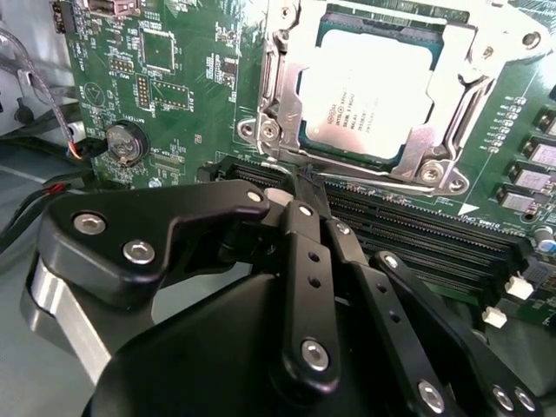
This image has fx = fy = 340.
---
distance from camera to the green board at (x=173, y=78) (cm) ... 15.7
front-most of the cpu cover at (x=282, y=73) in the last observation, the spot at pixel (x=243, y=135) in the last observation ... cpu cover at (x=282, y=73) in the last observation
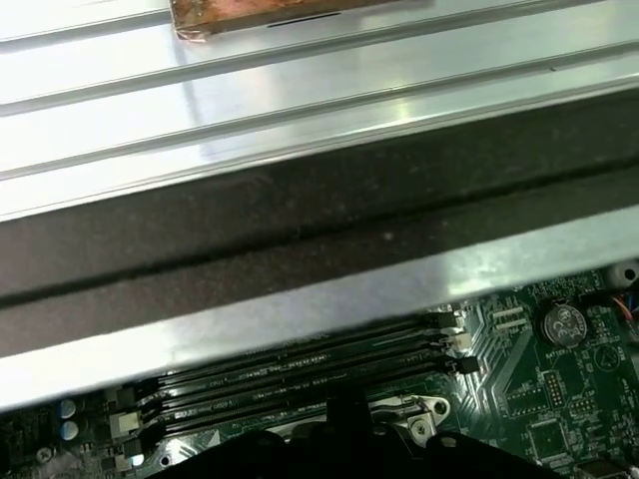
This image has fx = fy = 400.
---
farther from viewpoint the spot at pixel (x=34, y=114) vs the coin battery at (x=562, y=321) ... spot at pixel (x=34, y=114)
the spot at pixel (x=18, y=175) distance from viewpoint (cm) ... 21.2
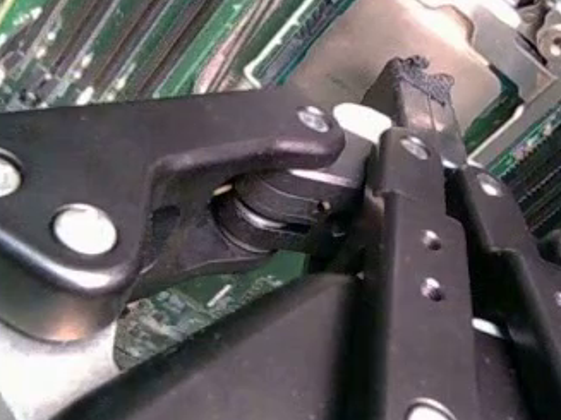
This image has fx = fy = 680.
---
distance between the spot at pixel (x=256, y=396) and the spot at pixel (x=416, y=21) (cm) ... 10.9
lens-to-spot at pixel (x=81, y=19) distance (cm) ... 16.5
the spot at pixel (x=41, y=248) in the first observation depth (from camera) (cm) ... 7.0
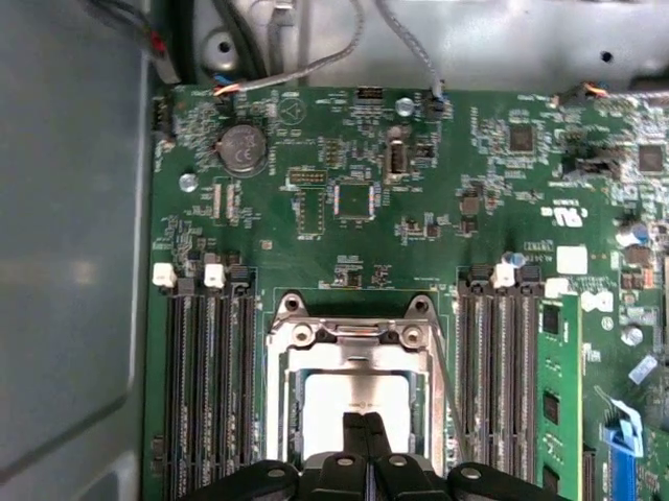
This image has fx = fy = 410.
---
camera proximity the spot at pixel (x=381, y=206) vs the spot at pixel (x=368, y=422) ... spot at pixel (x=368, y=422)
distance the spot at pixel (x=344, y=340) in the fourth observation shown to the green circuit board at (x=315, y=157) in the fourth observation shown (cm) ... 8.0
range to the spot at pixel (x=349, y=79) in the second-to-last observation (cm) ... 16.1
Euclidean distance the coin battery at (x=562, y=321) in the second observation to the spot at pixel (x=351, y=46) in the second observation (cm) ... 18.5
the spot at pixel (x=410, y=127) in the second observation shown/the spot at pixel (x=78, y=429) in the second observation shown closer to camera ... spot at pixel (x=78, y=429) in the second observation shown
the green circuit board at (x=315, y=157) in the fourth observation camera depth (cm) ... 18.1
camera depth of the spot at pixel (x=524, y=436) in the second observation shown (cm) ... 17.9
